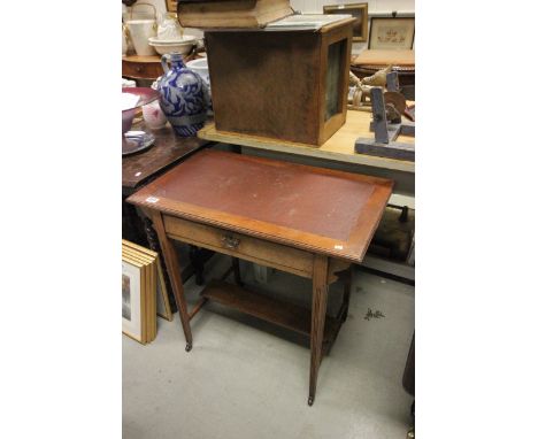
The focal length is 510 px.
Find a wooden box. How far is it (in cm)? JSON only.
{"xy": [281, 82], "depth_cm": 179.5}
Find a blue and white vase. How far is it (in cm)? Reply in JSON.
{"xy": [183, 97], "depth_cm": 208.4}
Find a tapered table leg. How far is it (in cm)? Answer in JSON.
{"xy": [317, 320], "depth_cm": 166.8}
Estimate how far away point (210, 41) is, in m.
1.847
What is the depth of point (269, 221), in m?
1.550
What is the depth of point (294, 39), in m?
1.692
